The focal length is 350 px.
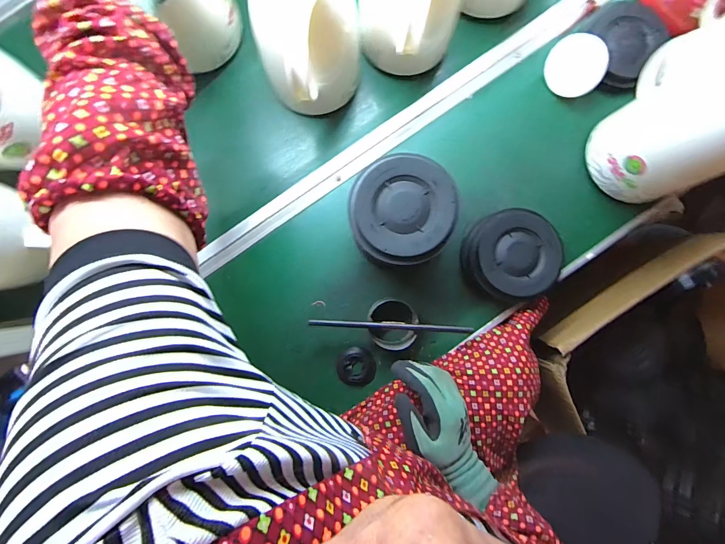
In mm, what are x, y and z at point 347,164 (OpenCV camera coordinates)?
(-25, -183, 588)

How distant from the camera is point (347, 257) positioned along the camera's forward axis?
0.58 meters

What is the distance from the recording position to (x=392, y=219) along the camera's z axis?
1.472ft

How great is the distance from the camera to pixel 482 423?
471 mm

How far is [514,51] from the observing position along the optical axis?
23.78 inches

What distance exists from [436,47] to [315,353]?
1.714 feet

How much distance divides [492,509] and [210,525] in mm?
357

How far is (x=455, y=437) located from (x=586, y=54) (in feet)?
1.99

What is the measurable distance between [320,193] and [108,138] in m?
0.35

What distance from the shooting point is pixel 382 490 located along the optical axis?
10.61 inches

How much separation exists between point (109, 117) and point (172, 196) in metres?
0.07

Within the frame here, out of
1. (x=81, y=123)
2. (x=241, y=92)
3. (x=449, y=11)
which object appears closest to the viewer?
(x=81, y=123)

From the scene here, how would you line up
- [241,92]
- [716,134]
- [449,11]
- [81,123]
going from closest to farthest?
1. [81,123]
2. [716,134]
3. [449,11]
4. [241,92]

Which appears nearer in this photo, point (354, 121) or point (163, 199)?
point (163, 199)

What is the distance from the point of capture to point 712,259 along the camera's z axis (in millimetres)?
677

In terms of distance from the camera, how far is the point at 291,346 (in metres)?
0.56

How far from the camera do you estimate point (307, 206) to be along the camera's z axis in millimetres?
583

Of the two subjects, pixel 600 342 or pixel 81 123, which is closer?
pixel 81 123

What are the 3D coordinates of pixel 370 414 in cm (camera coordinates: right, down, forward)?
(1.2, 21.1, 51.3)

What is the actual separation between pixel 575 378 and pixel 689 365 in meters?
0.31

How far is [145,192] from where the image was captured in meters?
0.26

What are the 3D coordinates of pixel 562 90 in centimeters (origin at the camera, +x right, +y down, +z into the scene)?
(33.9, -30.6, 58.3)

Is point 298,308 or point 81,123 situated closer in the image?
point 81,123
